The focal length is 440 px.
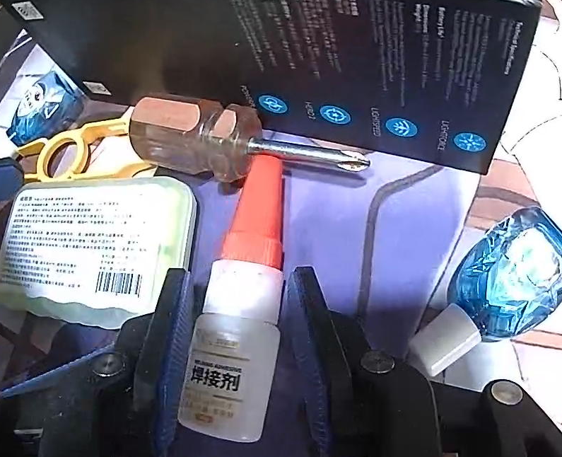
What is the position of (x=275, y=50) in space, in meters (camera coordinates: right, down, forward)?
(-0.001, -0.048, 0.110)

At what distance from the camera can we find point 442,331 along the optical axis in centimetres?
10.6

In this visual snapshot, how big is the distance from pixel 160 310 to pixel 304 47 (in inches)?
2.98

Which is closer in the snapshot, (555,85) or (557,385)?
(557,385)

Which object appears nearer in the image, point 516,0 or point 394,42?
point 516,0

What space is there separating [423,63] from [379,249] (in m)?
0.06

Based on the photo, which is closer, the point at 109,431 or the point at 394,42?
the point at 109,431

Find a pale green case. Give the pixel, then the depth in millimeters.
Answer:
(94, 244), 133 millimeters

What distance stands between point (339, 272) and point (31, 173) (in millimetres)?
140

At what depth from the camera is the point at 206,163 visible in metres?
0.14

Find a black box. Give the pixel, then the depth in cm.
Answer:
(288, 18), 9.7 cm

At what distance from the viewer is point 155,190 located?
136 mm

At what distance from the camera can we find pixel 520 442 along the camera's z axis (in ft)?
0.20

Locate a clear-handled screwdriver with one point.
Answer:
(209,135)

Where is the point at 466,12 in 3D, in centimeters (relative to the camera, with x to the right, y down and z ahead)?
(4.0, -4.3, 7.7)

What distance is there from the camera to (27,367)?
14.3 cm

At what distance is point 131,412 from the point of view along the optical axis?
7.2 cm

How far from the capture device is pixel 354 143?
14.3cm

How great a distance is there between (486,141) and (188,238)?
0.10 metres

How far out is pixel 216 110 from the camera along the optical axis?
5.37 inches
